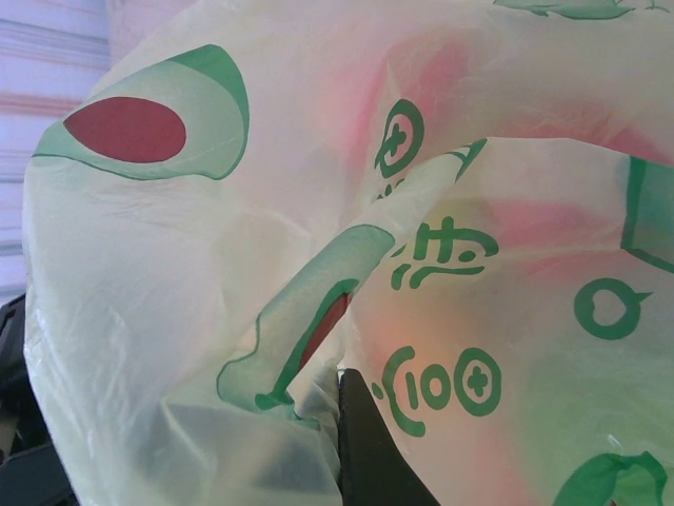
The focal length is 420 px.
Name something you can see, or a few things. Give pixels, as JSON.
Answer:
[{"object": "printed film", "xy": [317, 349]}]

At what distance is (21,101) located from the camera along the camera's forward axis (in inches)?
24.85

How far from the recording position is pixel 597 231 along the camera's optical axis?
17.4 centimetres

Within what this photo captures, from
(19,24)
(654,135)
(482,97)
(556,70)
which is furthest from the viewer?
(19,24)

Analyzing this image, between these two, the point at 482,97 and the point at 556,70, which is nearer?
the point at 556,70

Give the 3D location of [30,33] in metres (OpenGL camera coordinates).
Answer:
(-0.462, 0.329, -0.625)

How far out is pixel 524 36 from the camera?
185 mm

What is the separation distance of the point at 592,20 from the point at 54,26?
763 mm

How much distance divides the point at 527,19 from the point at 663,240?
0.361 feet

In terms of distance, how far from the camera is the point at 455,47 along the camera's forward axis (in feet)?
0.685

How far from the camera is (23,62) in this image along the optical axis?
626mm

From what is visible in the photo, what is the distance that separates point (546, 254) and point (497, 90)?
3.21 inches

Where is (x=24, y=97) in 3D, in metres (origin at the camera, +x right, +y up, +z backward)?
(-0.477, 0.235, -0.633)

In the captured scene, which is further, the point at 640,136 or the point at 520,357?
the point at 520,357

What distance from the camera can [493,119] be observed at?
202 millimetres

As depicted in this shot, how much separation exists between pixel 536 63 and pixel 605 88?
1.22 inches

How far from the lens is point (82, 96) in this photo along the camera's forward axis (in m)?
0.676

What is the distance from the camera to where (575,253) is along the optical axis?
0.182m
